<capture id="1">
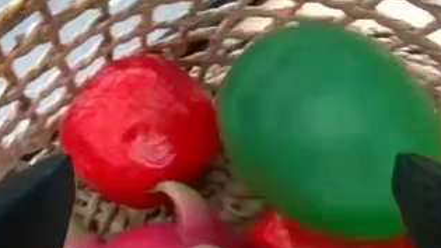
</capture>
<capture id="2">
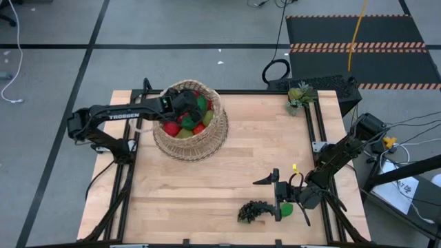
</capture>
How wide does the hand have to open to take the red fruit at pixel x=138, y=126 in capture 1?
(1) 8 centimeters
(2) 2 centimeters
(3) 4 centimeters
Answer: (1)
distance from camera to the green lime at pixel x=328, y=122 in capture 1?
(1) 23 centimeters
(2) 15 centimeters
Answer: (2)
